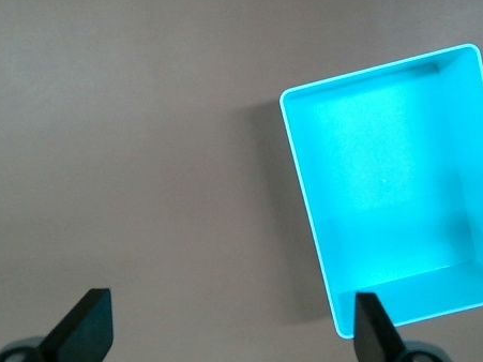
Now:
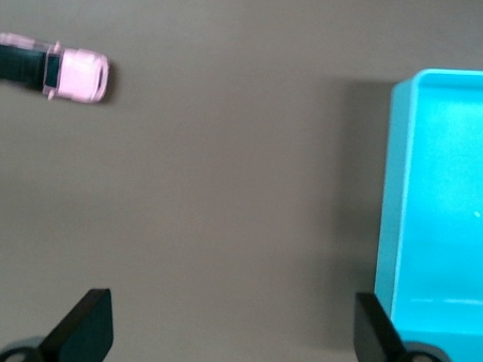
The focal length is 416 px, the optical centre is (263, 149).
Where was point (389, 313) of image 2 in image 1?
[324, 278]
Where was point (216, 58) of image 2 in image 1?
[143, 122]
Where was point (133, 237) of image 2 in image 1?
[123, 279]
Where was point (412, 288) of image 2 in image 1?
[353, 253]
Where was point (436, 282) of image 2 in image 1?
[370, 243]
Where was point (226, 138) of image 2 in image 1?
[170, 181]
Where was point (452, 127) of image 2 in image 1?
[340, 119]
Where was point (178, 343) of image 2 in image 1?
[184, 352]
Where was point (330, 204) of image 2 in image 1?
[266, 207]
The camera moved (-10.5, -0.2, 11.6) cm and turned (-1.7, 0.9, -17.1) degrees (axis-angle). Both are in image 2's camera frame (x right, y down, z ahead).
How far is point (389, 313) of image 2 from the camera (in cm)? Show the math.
In image 1: (324, 278)
Lens distortion: small
Without the rotation = (324, 278) rotated by (1.7, -0.9, 17.1) degrees = (279, 276)
Shift in x = 279 - 389 = -110 px
Pixels from centre = 279 - 263 = 16 px
Depth = (focal length * move right - pixels from centre * move ahead) / shift = (416 * (-10.5) - 16 * 11.6) / (-110) = (-4368 - 185.6) / (-110) = -4553.6 / (-110) = 41.4 cm
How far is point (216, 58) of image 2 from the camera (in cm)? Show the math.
In image 1: (143, 122)
Lens distortion: small
Without the rotation = (143, 122) rotated by (1.7, -0.9, 17.1) degrees = (151, 74)
Shift in x = 151 - 216 = -65 px
Pixels from centre = 151 - 263 = -112 px
Depth = (focal length * move right - pixels from centre * move ahead) / shift = (416 * (-10.5) - (-112) * 11.6) / (-65) = (-4368 - (-1299.2)) / (-65) = -3068.8 / (-65) = 47.2 cm
